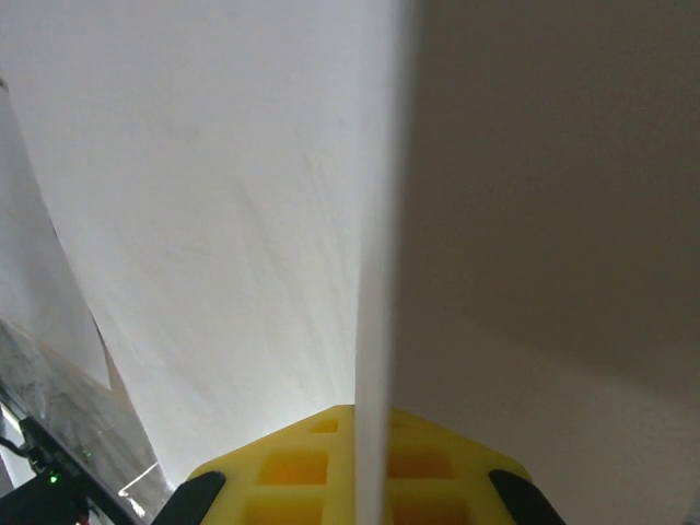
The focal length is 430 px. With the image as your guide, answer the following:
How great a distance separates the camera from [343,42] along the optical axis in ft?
0.33

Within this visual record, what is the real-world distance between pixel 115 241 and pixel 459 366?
17.0 centimetres

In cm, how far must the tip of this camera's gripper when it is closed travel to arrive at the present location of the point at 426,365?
3.3

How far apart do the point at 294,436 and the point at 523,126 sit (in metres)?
0.07

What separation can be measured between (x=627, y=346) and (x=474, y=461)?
1.88 inches

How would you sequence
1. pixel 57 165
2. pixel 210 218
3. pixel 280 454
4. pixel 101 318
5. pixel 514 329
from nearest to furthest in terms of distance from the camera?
pixel 280 454, pixel 514 329, pixel 210 218, pixel 57 165, pixel 101 318

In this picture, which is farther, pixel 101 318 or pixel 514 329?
pixel 101 318

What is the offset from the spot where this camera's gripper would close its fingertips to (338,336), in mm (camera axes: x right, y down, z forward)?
(-5, -12, 42)

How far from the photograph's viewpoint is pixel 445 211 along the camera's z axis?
0.10m

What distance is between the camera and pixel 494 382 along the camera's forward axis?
0.11m

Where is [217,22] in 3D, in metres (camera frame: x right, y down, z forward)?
(-0.039, -0.070, 0.122)

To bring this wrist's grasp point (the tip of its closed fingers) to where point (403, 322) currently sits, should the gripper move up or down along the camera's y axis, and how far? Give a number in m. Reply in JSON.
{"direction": "up", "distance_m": 0.019}

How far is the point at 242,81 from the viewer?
123 mm

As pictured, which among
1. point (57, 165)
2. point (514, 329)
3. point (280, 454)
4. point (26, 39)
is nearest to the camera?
point (280, 454)

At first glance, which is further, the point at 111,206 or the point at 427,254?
the point at 111,206

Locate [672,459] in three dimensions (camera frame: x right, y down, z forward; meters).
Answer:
(0.069, 0.043, 0.092)

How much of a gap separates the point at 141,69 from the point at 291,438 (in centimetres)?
13.7

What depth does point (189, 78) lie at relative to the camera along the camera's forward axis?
135 mm

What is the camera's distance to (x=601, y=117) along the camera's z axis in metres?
0.08

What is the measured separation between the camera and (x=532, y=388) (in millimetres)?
104

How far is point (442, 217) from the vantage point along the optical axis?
102 mm

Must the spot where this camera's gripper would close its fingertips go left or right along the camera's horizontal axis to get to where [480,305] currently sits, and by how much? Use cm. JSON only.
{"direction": "right", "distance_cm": 3.0}

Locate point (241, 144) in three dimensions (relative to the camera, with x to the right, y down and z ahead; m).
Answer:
(-0.034, -0.036, 0.132)

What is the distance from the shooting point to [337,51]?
10.3cm

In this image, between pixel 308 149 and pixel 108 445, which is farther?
pixel 108 445

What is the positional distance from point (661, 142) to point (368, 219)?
0.212 feet

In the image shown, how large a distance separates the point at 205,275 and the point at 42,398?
1.160ft
